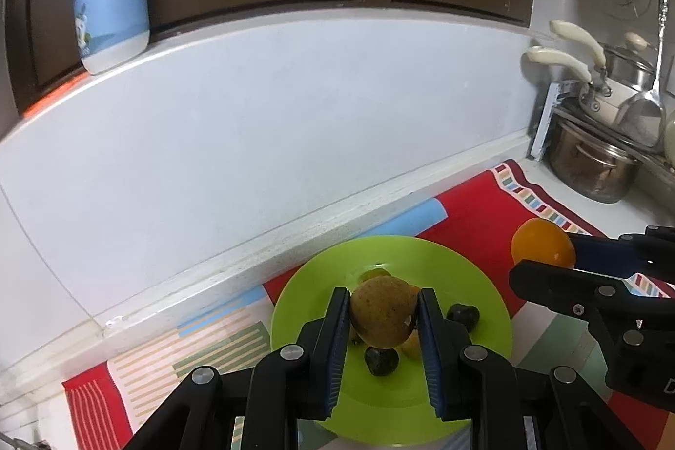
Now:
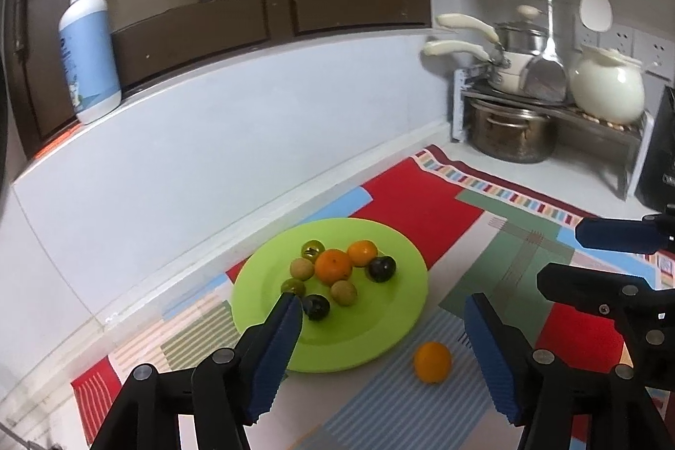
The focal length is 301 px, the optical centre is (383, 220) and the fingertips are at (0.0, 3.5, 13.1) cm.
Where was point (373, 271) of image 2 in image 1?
[453, 319]
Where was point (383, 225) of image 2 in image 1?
[458, 255]
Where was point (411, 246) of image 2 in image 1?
[490, 286]
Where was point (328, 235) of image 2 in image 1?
[395, 257]
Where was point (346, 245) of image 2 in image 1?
[415, 275]
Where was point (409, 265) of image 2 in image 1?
[490, 310]
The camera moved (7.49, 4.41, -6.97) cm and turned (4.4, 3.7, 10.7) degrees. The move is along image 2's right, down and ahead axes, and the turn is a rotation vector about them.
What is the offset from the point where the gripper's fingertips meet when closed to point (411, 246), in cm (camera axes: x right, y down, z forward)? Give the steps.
In image 1: (490, 286)
Lens distortion: too large to triangulate
Depth ≈ 35.1 cm
Right of the camera = (x − centre x) × depth / focal length = (411 − 383) × 35.1 / 301 = 3.3 cm
Down from the camera = (y − centre y) × depth / focal length = (246 − 220) × 35.1 / 301 = 3.0 cm
From the fingertips = (right, down, depth) − fingertips = (3.3, 3.0, 35.1) − (0.0, 3.5, 13.1) = (3.3, -0.5, 22.0) cm
Is that point where the fingertips would close? no
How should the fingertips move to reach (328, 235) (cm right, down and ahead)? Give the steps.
In image 1: (395, 257)
Lens distortion: small
Without the rotation = (395, 257) rotated by (-4.4, -3.7, -10.7) degrees = (385, 279)
Disparity in x = 385 − 328 = 57 px
Pixels from centre = 385 − 383 = 2 px
Depth = (focal length × move right − pixels from centre × move ahead) / disparity = (301 × 7.49 − 2 × (-6.97)) / 57 = (2254.49 − (-13.94)) / 57 = 2268.43 / 57 = 39.8 cm
Right of the camera = (x − centre x) × depth / focal length = (328 − 383) × 39.8 / 301 = -7.3 cm
Down from the camera = (y − centre y) × depth / focal length = (235 − 220) × 39.8 / 301 = 2.0 cm
From the fingertips = (right, down, depth) − fingertips = (-7.3, 2.0, 39.8) − (0.0, 3.5, 13.1) = (-7.3, -1.5, 26.7) cm
Is that point where the fingertips would close? no
